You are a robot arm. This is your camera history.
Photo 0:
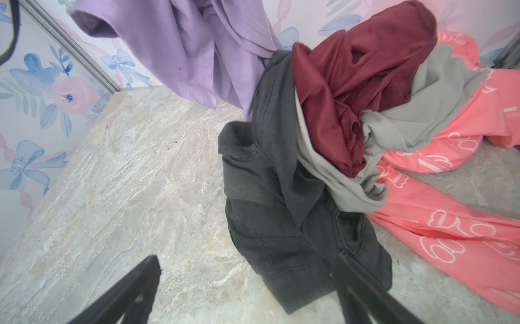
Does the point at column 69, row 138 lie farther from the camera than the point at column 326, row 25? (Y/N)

Y

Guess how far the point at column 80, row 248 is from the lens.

0.438 metres

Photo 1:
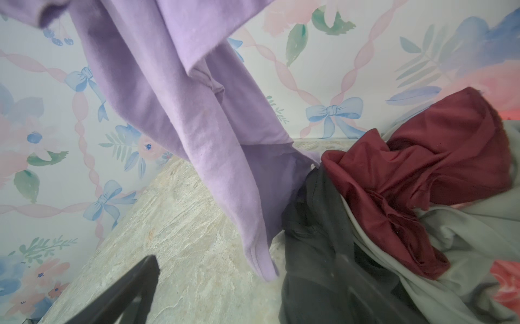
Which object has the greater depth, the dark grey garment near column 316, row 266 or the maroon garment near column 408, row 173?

the dark grey garment

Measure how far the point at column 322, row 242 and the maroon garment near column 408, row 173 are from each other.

0.136 metres

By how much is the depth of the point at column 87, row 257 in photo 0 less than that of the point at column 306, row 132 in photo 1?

0.165 metres

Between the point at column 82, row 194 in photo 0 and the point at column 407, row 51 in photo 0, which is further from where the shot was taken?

the point at column 82, row 194 in photo 0

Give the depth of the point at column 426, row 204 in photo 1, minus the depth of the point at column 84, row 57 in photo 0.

-0.467 metres

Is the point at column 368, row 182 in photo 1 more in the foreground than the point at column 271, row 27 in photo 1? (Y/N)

Y

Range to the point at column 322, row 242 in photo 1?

0.264 metres

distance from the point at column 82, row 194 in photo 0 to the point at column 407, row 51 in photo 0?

0.740 metres

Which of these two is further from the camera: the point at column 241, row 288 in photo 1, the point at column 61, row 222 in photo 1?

the point at column 61, row 222 in photo 1

